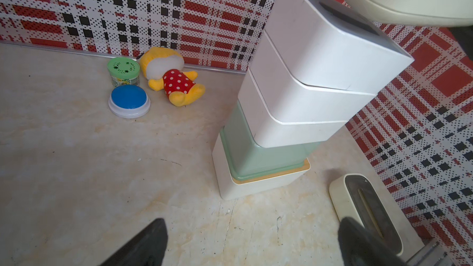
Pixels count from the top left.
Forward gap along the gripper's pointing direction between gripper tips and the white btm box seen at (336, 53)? Roughly 13.0 cm.
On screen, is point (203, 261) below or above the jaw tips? Below.
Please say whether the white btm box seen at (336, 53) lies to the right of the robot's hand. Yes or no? Yes.
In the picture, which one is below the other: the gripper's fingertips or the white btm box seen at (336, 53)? The gripper's fingertips.
